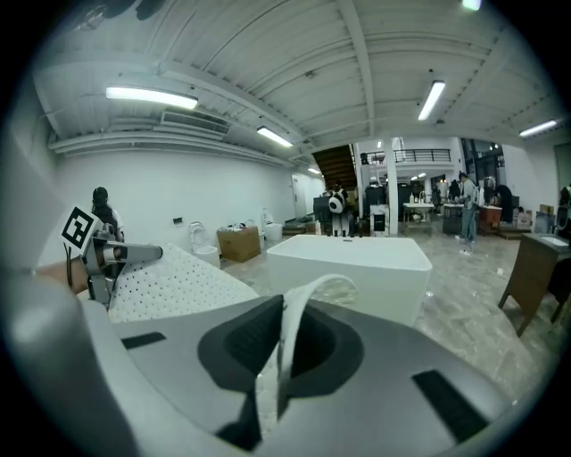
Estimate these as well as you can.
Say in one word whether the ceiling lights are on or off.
On
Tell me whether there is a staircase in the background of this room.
Yes, there is one.
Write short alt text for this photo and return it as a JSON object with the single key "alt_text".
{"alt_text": "Fisheye view from a gripper camera of a large white-walled room with a shiny floor, a big white rounded block in the middle and people in the background."}
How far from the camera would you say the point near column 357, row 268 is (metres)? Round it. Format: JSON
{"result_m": 0.9}
